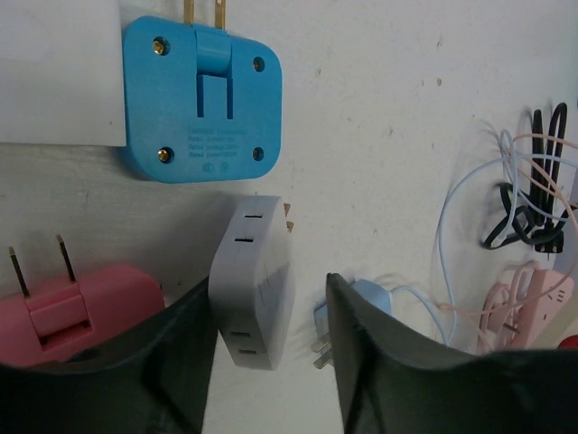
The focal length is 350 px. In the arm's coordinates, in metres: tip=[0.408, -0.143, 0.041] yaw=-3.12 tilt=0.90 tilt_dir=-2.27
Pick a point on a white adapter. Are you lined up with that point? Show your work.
White adapter: pixel (251, 289)
Where the gripper would land if it went straight down: (275, 278)
Error right in the image: about -0.024 m
Error up in the image: about 0.008 m, after correcting for the viewing angle (in raw pixels, the point is below the landing spot)
Image right, in the arm's axes = (cos(yaw), sin(yaw)) = (cos(-3.12), sin(-3.12)) = (-1.000, -0.022)
Image up, in the arm's axes = (-sin(yaw), cos(yaw)) = (0.022, -1.000)
Move = error right * image right + error up * image up = -0.024 * (-1.000, -0.022) + 0.008 * (0.022, -1.000) = (0.024, -0.007) m
Goal = tip + move = (0.408, -0.143) + (0.024, -0.007) = (0.432, -0.150) m
Distance to move = sqrt(0.024^2 + (-0.007)^2) = 0.025 m
Lined up (within 0.02 m)? 0.025 >= 0.02, so no
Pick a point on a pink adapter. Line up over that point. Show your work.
Pink adapter: pixel (67, 316)
Where the gripper would land if it went straight down: (275, 278)
Error right in the image: about -0.073 m
Error up in the image: about 0.000 m
Image right, in the arm's axes = (cos(yaw), sin(yaw)) = (cos(-3.12), sin(-3.12)) = (-1.000, -0.022)
Image up, in the arm's axes = (-sin(yaw), cos(yaw)) = (0.022, -1.000)
Move = error right * image right + error up * image up = -0.073 * (-1.000, -0.022) + 0.000 * (0.022, -1.000) = (0.073, 0.002) m
Goal = tip + move = (0.408, -0.143) + (0.073, 0.002) = (0.481, -0.141) m
Distance to move = sqrt(0.073^2 + 0.002^2) = 0.073 m
Lined up before moving (within 0.02 m)? 0.073 >= 0.02, so no
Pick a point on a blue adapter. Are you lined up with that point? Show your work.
Blue adapter: pixel (203, 85)
Where the gripper would land if it went straight down: (275, 278)
Error right in the image: about -0.021 m
Error up in the image: about 0.075 m
Image right, in the arm's axes = (cos(yaw), sin(yaw)) = (cos(-3.12), sin(-3.12)) = (-1.000, -0.022)
Image up, in the arm's axes = (-sin(yaw), cos(yaw)) = (0.022, -1.000)
Move = error right * image right + error up * image up = -0.021 * (-1.000, -0.022) + 0.075 * (0.022, -1.000) = (0.023, -0.075) m
Goal = tip + move = (0.408, -0.143) + (0.023, -0.075) = (0.431, -0.218) m
Distance to move = sqrt(0.023^2 + (-0.075)^2) = 0.078 m
Lined up (within 0.02 m)? 0.078 >= 0.02, so no
